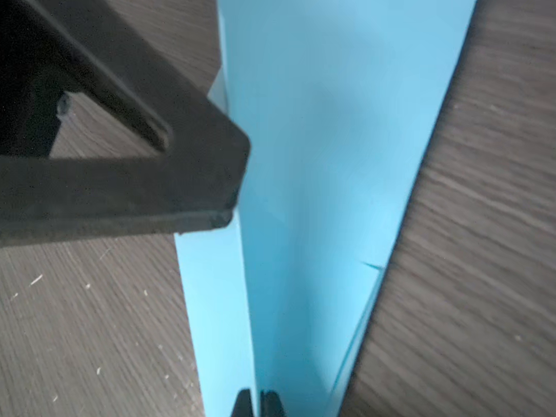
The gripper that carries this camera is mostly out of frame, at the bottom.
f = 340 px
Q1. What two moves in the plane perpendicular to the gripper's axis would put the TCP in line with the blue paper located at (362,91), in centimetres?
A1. 3.2 cm right, then 7.0 cm up.

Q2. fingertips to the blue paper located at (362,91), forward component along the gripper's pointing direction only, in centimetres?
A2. 5.3 cm.

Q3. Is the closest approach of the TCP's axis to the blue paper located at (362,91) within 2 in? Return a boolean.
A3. False

